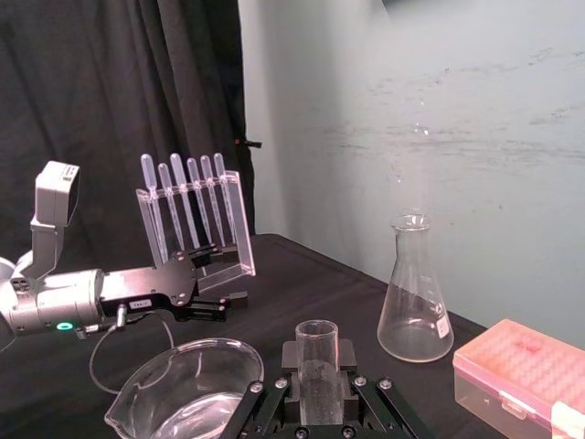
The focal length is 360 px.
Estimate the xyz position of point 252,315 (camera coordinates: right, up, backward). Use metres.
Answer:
(-0.065, -0.134, -0.537)

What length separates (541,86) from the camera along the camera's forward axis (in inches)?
21.63

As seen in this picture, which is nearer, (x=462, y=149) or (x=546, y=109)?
(x=546, y=109)

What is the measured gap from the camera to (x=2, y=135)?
3.278ft

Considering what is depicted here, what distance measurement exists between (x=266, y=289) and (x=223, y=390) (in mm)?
325

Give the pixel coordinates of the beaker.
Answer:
[187,390]

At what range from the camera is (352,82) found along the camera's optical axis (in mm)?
903

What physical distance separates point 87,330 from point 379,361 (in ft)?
1.095

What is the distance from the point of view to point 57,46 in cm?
99.6

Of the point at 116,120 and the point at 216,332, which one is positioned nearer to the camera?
the point at 216,332

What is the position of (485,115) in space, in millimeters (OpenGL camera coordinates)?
(337, 195, -635)

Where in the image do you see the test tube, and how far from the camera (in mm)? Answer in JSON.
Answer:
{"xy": [317, 361], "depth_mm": 148}

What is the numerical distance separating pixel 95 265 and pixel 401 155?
101.0 centimetres

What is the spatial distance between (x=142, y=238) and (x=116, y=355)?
2.598ft

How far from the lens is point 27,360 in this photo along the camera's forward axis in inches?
19.68

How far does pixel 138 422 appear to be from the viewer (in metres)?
0.238

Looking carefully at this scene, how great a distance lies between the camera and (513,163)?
61.6cm

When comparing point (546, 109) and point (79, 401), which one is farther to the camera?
point (546, 109)

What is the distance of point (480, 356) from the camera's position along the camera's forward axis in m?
0.314
